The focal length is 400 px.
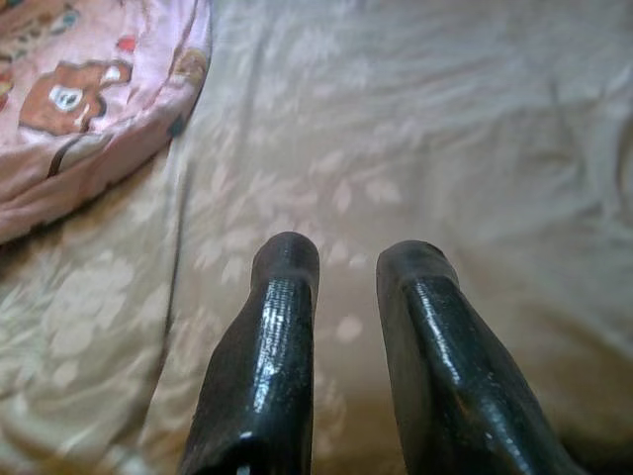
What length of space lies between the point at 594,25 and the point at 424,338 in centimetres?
56.2

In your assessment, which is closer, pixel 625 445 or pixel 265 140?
pixel 625 445

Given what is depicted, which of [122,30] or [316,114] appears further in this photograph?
[122,30]

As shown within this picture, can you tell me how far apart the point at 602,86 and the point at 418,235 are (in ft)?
0.829

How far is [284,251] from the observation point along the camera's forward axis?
0.092 metres

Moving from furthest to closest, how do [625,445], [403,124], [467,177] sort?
[403,124]
[467,177]
[625,445]

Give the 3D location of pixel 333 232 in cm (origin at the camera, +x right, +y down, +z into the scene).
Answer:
(1.7, -0.7, 39.8)

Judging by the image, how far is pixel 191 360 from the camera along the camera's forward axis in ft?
1.203

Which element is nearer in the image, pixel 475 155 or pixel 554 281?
pixel 554 281

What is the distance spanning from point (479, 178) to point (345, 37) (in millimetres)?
331

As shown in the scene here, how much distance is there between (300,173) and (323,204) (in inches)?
2.24

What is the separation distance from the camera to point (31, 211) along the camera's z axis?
48.3cm

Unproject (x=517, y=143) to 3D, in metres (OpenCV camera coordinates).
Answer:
(0.201, -0.095, 0.393)

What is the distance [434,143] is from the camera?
423 millimetres

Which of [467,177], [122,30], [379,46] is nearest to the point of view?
[467,177]

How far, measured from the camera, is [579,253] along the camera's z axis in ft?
1.051

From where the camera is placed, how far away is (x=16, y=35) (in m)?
0.853

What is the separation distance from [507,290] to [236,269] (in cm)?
25.2

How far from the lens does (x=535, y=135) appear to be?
392mm

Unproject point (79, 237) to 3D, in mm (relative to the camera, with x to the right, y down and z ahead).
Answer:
(-295, -3, 491)

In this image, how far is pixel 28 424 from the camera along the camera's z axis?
1.234 ft

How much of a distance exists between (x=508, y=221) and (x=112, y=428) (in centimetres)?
40.0

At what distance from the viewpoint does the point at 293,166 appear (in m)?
0.462
